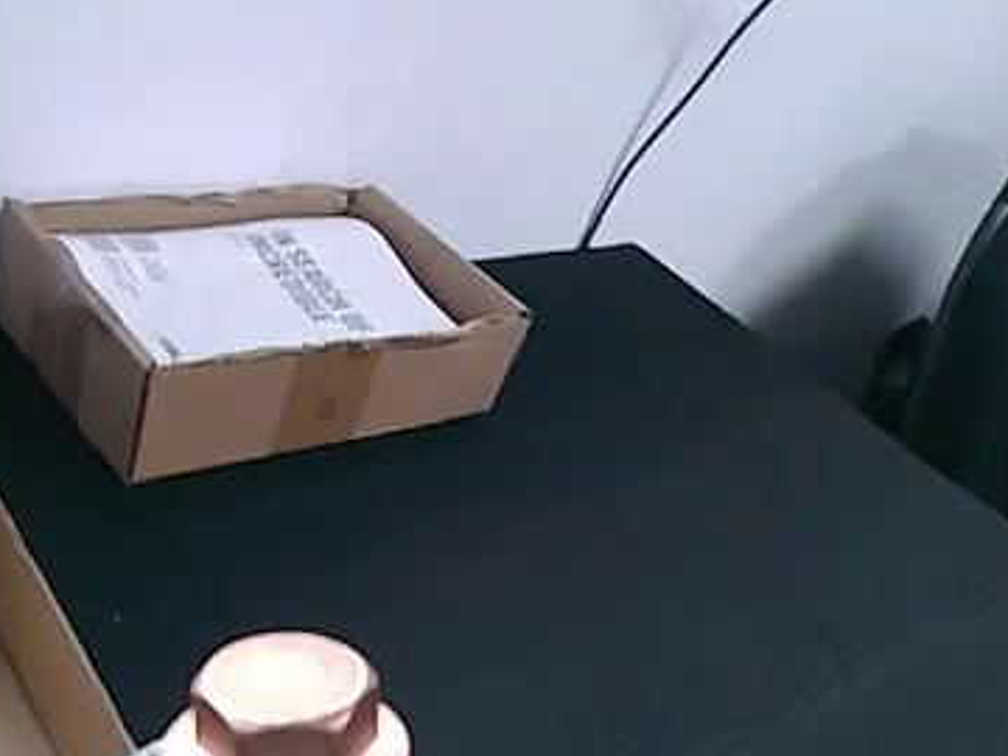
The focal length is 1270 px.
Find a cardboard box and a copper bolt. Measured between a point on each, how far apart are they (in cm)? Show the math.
Cardboard box: pixel (155, 421), depth ≈ 46.2 cm
Copper bolt: pixel (287, 751), depth ≈ 10.7 cm
Gap across the image ≈ 10.0 cm
Depth gap = 46.2 − 10.7 = 35.5 cm
Straight-line distance = √(gap across the image² + depth gap²) = √(10.0² + 35.5²) = 36.9 cm
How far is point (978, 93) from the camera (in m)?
0.950
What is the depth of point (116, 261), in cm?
50.7
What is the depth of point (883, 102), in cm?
88.1
